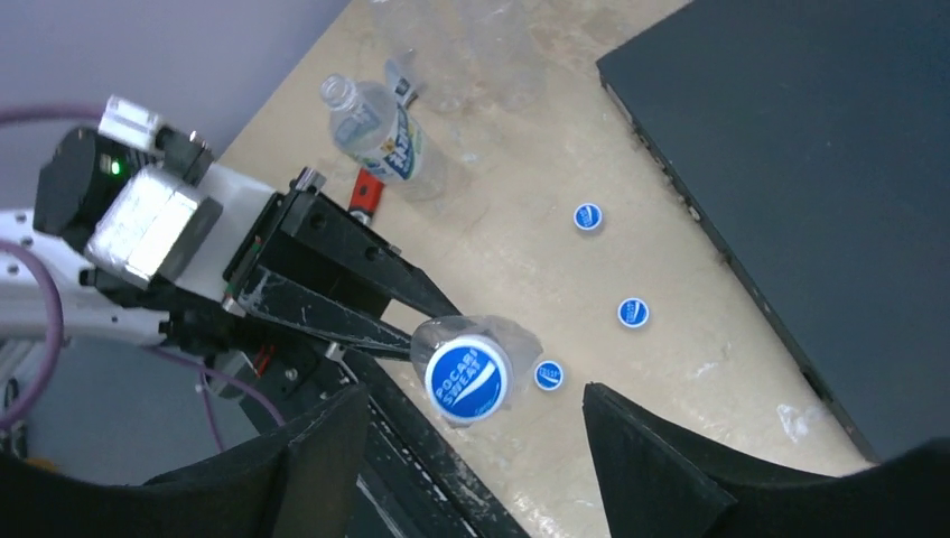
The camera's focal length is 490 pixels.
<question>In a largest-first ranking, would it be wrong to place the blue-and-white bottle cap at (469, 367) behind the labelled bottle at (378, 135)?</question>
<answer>No.</answer>
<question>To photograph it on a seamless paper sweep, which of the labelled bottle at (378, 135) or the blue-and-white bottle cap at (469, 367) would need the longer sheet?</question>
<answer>The labelled bottle.</answer>
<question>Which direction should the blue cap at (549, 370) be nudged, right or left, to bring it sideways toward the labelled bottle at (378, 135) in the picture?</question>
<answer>Left.</answer>
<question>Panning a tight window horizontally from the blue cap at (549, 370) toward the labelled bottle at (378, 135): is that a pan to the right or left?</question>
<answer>Left.</answer>
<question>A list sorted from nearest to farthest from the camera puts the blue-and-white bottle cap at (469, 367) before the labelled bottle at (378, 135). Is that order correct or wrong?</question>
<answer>Correct.</answer>
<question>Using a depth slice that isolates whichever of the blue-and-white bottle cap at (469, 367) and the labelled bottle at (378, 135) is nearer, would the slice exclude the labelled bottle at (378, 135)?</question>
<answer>Yes.</answer>
